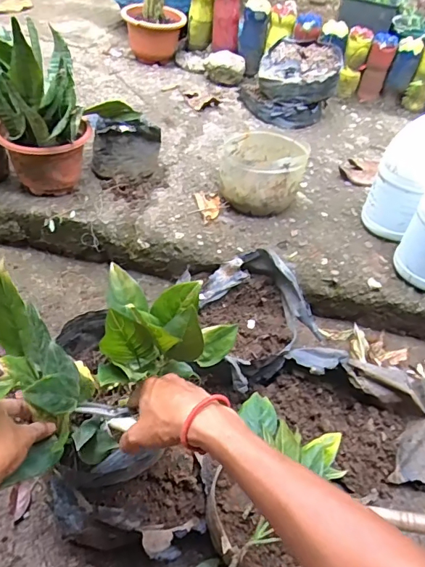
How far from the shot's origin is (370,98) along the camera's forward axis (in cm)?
156.0

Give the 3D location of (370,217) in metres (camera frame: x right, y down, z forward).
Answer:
(0.388, -0.161, 1.094)

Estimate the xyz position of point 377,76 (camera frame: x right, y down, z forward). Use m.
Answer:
(0.560, -0.703, 1.511)

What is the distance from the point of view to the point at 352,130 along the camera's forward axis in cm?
144.9

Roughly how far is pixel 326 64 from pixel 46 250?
3.257 ft

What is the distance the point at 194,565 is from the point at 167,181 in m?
0.833

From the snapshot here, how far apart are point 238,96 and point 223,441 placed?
1.414m

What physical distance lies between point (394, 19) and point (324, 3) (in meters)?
0.898

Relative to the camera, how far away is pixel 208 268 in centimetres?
90.2

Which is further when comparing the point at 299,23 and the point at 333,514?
the point at 299,23

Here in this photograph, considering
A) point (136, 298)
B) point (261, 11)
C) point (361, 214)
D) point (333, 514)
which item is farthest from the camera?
point (261, 11)

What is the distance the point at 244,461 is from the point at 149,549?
14.22 inches

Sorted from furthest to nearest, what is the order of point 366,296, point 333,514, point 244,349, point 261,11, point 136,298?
point 261,11, point 366,296, point 244,349, point 136,298, point 333,514

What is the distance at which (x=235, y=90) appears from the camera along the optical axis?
61.40 inches

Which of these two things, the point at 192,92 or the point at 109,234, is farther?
the point at 192,92

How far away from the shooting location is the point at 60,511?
1.846 feet

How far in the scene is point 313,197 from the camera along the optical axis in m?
1.188

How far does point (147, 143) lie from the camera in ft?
3.508

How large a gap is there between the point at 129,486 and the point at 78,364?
21.0 cm

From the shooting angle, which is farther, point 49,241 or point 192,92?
point 192,92

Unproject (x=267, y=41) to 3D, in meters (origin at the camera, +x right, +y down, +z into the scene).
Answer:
(0.188, -0.820, 1.510)

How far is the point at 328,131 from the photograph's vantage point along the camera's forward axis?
1421 mm

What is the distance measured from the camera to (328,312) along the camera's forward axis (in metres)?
1.024
